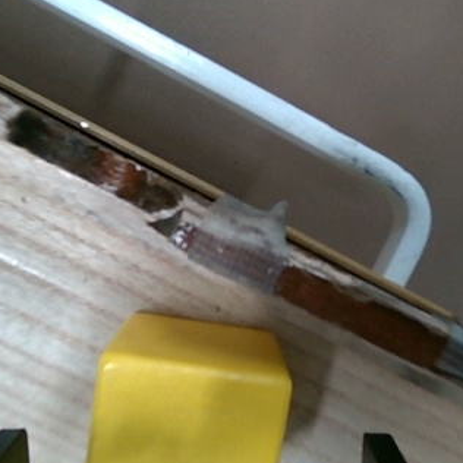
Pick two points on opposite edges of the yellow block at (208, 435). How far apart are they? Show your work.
Real span: about 4.9 cm
Edges: (93, 419), (280, 445)
Span in the image = sqrt((280 - 93)^2 + (445 - 419)^2) = 189 px
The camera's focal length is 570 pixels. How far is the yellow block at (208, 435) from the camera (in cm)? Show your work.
Distance from the camera = focal length * real span / span in the image = 570 * 4.9 / 189 = 14.8 cm
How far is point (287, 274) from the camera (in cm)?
12.5
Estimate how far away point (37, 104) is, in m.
0.134
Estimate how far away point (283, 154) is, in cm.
29.9
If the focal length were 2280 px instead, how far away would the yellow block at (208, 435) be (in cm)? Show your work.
Distance from the camera = focal length * real span / span in the image = 2280 * 4.9 / 189 = 59.1 cm
